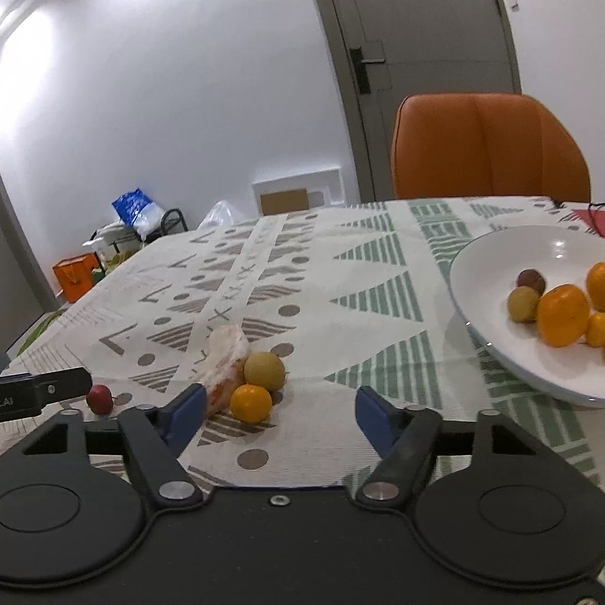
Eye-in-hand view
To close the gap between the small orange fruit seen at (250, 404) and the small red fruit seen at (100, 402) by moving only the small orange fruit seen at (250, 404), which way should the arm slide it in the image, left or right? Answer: left
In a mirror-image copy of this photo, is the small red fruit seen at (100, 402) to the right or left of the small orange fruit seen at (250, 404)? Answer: right
